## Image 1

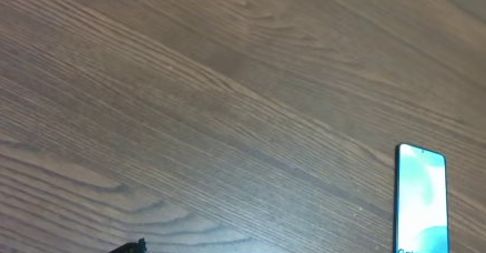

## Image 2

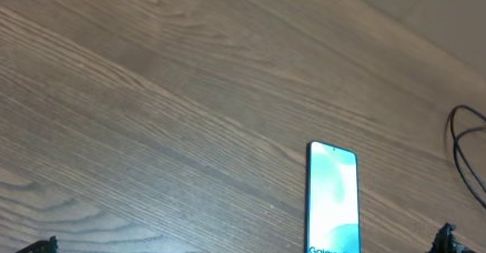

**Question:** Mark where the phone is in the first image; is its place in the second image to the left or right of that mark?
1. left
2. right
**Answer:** 1

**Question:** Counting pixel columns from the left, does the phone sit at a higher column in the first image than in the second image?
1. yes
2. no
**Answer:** 1

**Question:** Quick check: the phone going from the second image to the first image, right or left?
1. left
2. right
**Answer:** 2

